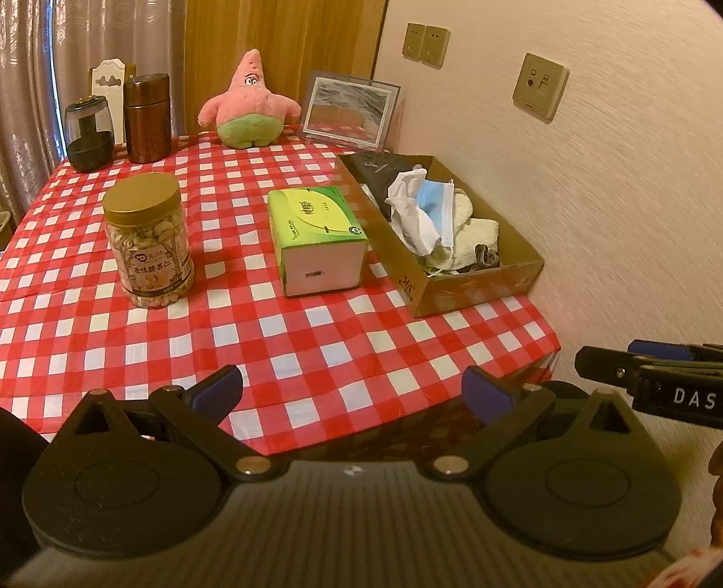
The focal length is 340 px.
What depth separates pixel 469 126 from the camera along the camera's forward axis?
53.4 cm

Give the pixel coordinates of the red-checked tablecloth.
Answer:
[280, 335]

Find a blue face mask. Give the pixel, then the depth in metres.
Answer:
[436, 206], 0.518 metres

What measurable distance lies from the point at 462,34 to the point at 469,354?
1.843 feet

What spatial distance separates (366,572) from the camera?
3.5 cm

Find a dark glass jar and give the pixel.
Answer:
(88, 134)

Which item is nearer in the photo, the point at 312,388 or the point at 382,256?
the point at 312,388

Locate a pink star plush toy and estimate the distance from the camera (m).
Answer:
(249, 104), 0.630 m

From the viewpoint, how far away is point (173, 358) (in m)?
0.320

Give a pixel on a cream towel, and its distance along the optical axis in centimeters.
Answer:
[479, 231], 51.5 centimeters

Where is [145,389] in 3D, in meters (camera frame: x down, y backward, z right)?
(0.105, -0.285, -0.211)

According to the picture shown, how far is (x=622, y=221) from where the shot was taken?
11.98 inches

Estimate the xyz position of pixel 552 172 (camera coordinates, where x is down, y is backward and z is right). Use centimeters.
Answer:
(-16.0, -39.5, 28.1)

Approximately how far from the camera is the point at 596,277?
0.354 metres

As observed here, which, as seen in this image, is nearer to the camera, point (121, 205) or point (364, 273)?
point (121, 205)

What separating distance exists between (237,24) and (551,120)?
2.346 feet

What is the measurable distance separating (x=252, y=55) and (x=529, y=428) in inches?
34.19

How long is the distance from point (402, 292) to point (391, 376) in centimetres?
12.2

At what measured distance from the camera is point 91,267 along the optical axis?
0.383 metres

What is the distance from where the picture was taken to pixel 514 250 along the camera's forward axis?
489 millimetres

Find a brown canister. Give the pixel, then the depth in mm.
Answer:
[147, 118], 558 mm

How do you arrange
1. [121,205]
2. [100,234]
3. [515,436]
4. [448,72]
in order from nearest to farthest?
[515,436]
[121,205]
[100,234]
[448,72]

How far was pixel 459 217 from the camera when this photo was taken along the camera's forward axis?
0.518 metres
